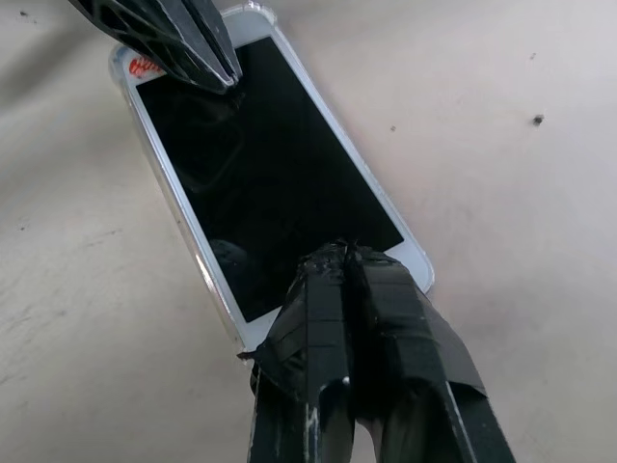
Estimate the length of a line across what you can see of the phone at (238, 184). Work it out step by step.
True size: about 5.9 cm
Opposite edges: (174, 214), (346, 135)
Size in the image = sqrt((346 - 174)^2 + (214 - 135)^2) = 189 px
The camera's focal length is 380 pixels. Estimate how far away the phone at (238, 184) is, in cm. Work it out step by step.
Distance = focal length * true size / size in the image = 380 * 5.9 / 189 = 11.9 cm
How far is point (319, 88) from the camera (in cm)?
12.5
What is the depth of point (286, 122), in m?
0.123
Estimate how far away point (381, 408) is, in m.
0.061
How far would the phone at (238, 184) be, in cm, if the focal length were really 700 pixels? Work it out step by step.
Distance = focal length * true size / size in the image = 700 * 5.9 / 189 = 21.9 cm
